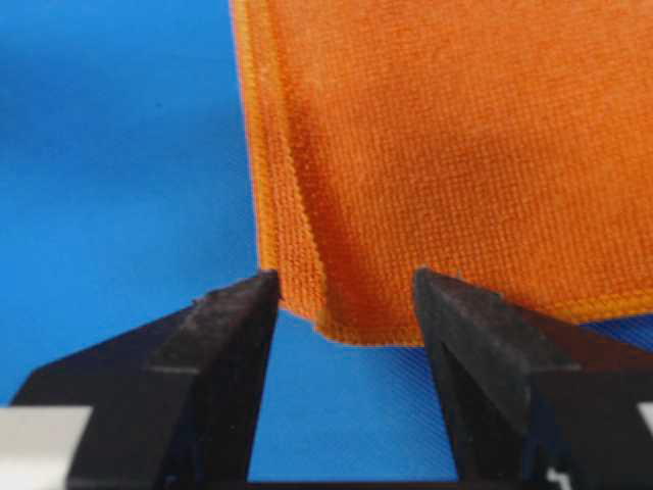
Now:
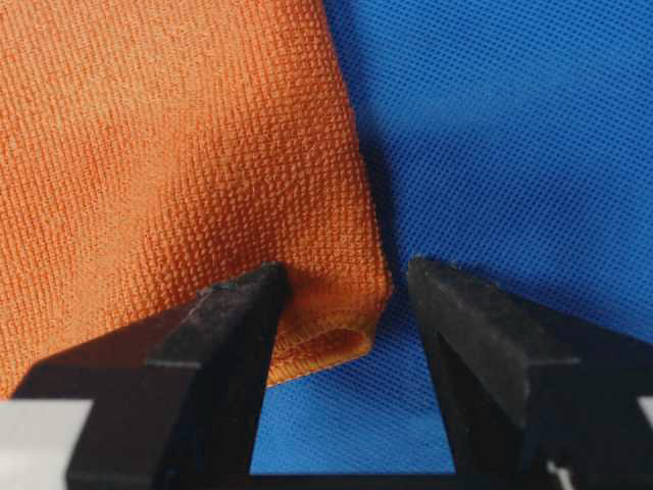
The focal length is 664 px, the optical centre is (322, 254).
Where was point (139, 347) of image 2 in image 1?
on the gripper
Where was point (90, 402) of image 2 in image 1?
on the gripper
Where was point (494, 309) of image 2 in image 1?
on the gripper
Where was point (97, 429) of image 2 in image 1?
on the gripper
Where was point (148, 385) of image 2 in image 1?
on the gripper
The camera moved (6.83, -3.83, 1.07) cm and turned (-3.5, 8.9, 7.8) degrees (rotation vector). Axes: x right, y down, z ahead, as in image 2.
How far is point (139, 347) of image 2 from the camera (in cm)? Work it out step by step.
Match in image 1: it moves with the camera, so can't triangulate
Depth ≈ 9.7 cm
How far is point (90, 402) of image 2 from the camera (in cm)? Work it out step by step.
Match in image 1: it moves with the camera, so can't triangulate
Depth ≈ 8.0 cm
